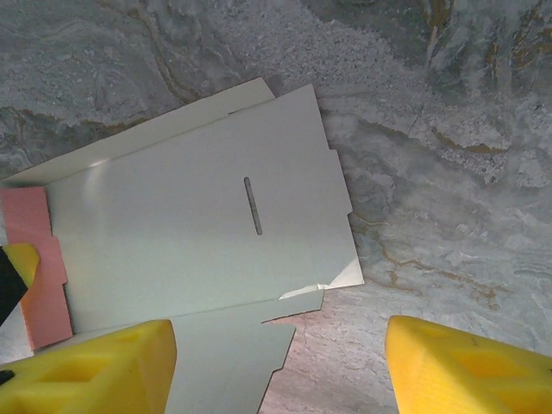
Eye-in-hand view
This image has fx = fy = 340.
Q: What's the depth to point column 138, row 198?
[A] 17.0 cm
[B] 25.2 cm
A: [B]
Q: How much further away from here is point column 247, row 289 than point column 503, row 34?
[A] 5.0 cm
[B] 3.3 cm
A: [A]
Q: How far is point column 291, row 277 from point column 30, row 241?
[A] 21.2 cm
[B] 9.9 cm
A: [A]
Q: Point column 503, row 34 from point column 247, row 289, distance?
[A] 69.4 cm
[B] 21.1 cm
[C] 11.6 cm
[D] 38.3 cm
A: [B]
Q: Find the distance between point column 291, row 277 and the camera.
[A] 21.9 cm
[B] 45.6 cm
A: [A]
